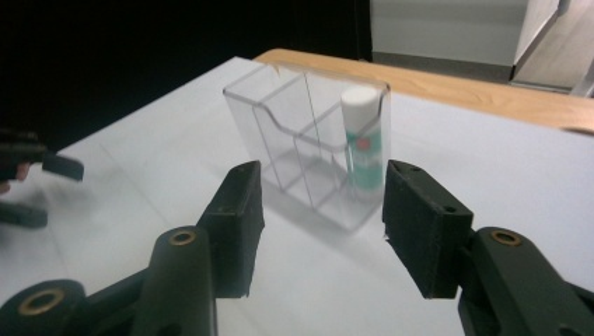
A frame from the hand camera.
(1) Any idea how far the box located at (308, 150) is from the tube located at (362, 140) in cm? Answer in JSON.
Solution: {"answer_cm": 3.6}
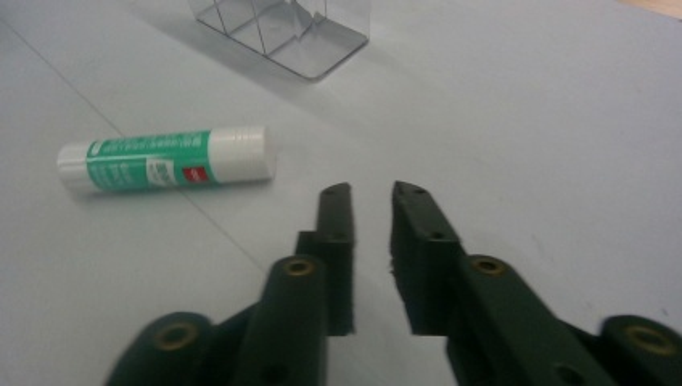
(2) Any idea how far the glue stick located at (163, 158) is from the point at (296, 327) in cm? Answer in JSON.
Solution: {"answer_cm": 13.0}
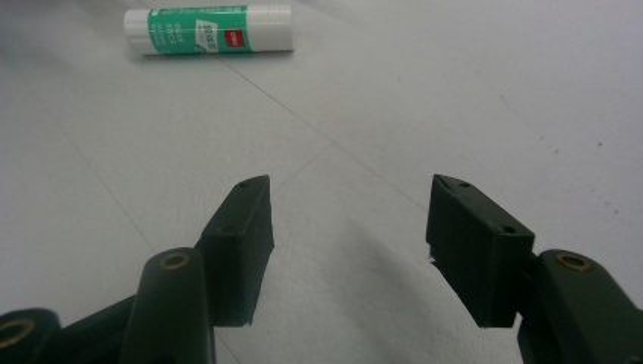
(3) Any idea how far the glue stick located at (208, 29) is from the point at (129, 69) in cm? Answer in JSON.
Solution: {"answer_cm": 5.7}
